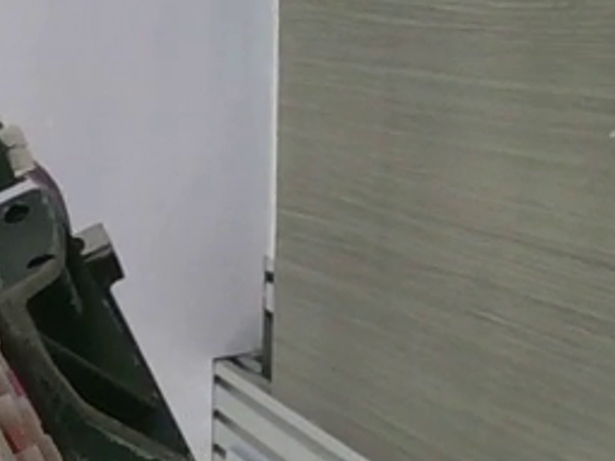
### Which has more distance from the camera: the point at (255,234) or the point at (469,294)?
the point at (255,234)

### Along the viewing direction, how far away is the point at (130,123) in cm?
72.9 centimeters

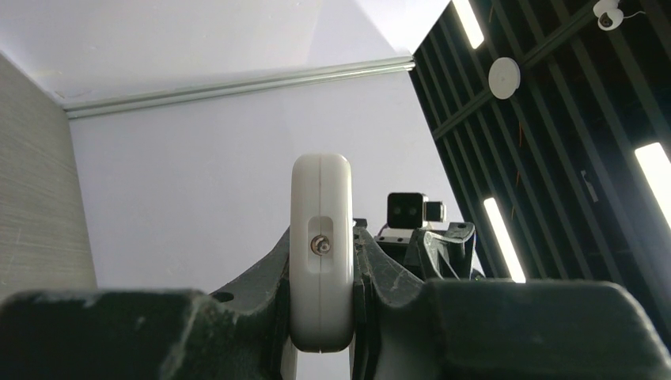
### Which has more distance from the camera: the point at (149,220) or the point at (499,40)?
the point at (499,40)

### Along the viewing direction, how far away is the point at (635,137) in cm?
164.8 centimeters

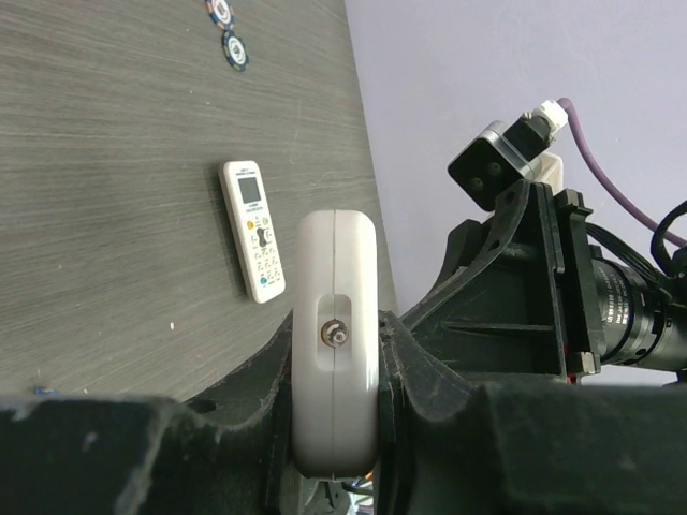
### Which has more distance from the camera: the point at (50,56) or the point at (359,82)?
the point at (359,82)

### Along the viewing direction, how far away is the point at (69,240) in cm?
29.1 centimeters

